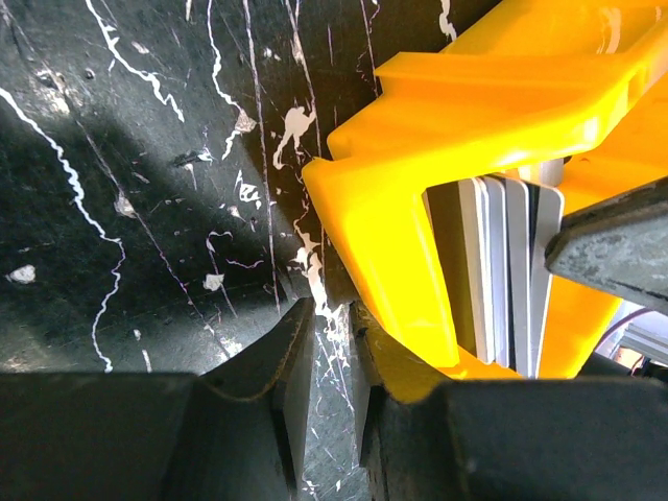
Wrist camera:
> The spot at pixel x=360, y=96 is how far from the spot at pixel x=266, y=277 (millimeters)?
I get 70 millimeters.
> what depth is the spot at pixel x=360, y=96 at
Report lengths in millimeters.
The depth is 140 millimeters.
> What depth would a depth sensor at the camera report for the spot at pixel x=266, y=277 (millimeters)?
Close to 142 millimeters.
